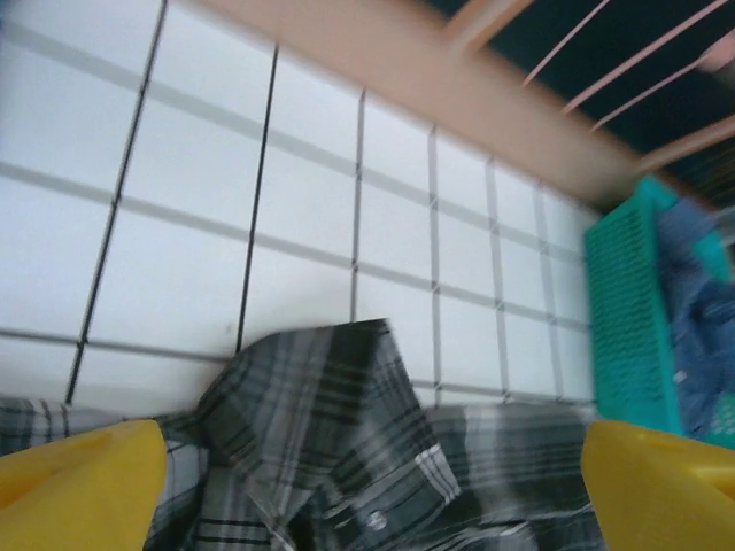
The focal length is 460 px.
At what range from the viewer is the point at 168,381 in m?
0.303

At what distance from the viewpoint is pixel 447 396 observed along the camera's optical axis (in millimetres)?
442

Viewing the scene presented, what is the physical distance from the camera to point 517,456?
45.2cm

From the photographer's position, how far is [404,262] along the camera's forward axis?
1.498 ft

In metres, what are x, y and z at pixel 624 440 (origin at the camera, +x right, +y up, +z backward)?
(0.046, -0.029, -0.080)

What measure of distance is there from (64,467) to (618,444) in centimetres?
9.4

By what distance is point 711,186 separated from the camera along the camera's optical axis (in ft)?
2.150

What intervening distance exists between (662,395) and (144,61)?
1.970 feet

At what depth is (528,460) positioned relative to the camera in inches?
18.10

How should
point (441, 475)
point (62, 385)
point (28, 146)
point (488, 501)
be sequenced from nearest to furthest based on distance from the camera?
point (62, 385)
point (28, 146)
point (441, 475)
point (488, 501)

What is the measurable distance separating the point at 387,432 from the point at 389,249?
6.96 inches

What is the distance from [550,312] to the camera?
58.0cm

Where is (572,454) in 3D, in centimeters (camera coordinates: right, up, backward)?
(22.0, -18.7, -47.8)

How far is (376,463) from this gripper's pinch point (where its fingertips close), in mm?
262

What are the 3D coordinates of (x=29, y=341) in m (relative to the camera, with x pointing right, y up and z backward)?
(-0.198, -0.037, -0.265)

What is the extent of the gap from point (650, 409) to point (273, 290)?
1.442 feet

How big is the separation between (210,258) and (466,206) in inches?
12.46

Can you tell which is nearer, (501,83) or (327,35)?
(327,35)

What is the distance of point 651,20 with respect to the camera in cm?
40.1

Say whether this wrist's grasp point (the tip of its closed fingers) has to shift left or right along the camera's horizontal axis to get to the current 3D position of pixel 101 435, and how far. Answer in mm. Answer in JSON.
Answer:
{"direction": "left", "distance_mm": 50}

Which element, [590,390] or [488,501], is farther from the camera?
[590,390]

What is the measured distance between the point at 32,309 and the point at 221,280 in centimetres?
11.8

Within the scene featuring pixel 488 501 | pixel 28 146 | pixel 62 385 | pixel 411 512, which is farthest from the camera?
pixel 488 501

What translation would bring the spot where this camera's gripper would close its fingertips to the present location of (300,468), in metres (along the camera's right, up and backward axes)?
(-0.044, -0.092, -0.205)

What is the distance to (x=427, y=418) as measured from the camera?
0.380m

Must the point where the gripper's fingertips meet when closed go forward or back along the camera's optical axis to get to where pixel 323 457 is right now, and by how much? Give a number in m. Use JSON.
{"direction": "forward", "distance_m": 0.205}

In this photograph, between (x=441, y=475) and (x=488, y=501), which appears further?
(x=488, y=501)
